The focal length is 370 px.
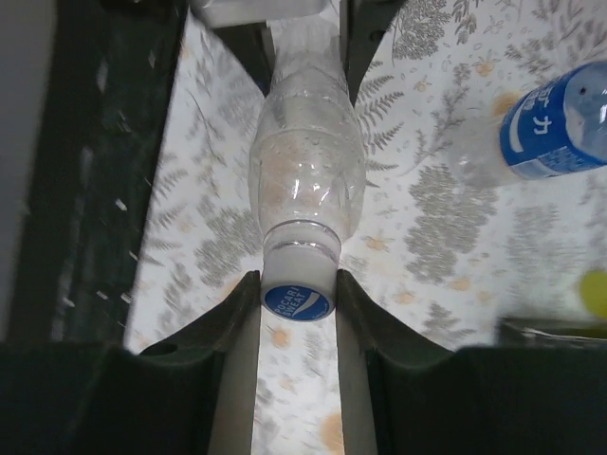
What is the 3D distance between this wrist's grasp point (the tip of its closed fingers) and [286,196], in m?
0.034

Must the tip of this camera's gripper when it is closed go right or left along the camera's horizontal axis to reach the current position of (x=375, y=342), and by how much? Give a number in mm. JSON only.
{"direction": "right", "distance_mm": 17}

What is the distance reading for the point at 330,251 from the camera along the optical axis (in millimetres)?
144

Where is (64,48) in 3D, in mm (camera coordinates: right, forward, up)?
(-240, 368, 183)

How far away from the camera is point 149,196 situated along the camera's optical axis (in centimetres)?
37.6

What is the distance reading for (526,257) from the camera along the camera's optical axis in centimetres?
37.6

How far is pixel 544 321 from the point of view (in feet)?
1.186

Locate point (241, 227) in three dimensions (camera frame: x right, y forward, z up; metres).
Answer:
(-0.063, 0.374, 0.005)

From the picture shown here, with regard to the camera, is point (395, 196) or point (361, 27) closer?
point (361, 27)

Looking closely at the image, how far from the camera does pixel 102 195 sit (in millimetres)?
375

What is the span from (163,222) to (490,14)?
0.389 m

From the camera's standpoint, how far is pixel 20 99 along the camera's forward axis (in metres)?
0.370

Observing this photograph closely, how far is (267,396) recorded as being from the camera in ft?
1.245

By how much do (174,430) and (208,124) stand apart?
35.1 cm

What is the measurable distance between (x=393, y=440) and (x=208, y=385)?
33 millimetres

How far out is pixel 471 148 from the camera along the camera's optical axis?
368mm

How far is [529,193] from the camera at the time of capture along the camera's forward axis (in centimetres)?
37.4

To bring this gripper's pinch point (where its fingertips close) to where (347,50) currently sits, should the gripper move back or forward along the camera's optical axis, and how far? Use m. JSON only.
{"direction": "forward", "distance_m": 0.052}

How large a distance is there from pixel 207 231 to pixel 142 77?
16.8cm

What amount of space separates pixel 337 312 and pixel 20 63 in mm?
426

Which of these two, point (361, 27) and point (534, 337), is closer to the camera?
point (361, 27)

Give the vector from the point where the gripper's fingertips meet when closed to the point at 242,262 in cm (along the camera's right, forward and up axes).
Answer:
(-6.0, 22.6, -1.1)

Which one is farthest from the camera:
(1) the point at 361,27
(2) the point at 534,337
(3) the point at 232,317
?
(2) the point at 534,337

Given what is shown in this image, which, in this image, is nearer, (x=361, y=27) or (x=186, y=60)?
(x=361, y=27)

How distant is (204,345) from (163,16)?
0.394 m

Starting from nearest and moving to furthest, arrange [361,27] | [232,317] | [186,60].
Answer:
1. [232,317]
2. [361,27]
3. [186,60]

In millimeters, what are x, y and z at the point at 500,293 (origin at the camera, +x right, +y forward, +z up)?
(200, 377, -63)
